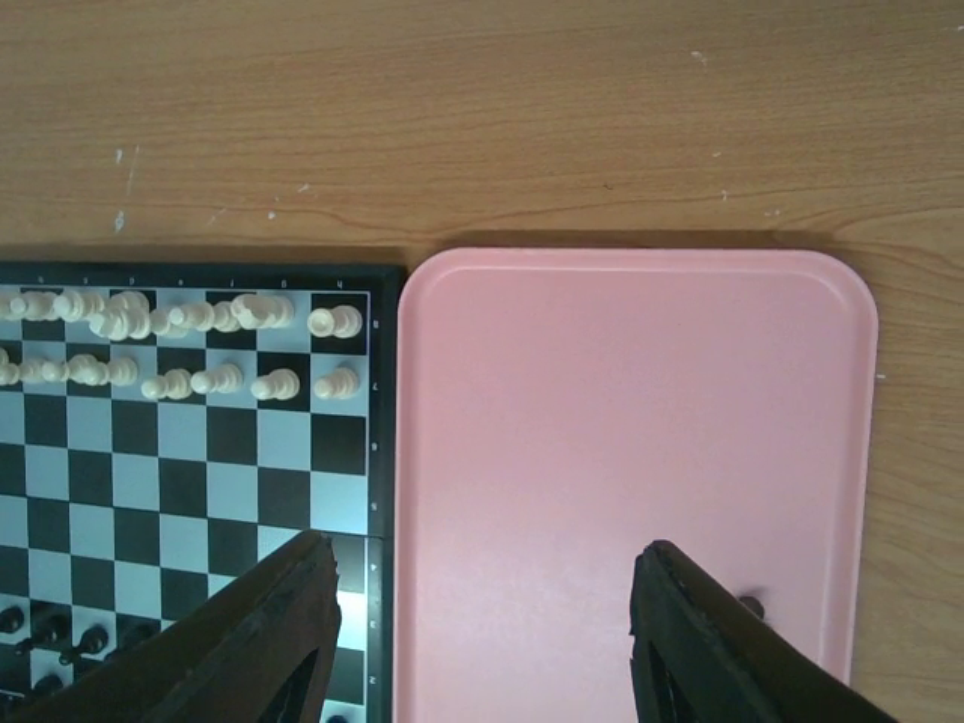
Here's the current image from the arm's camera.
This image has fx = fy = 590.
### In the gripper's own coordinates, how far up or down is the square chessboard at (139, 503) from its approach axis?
down by 149 mm

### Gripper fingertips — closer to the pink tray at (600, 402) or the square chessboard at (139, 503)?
pink tray

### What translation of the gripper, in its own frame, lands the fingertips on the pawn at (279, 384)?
left by 108 mm, down by 69 mm, forward by 192 mm

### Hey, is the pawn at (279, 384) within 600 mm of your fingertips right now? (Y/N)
Y

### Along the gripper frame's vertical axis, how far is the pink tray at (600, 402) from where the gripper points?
down by 74 mm

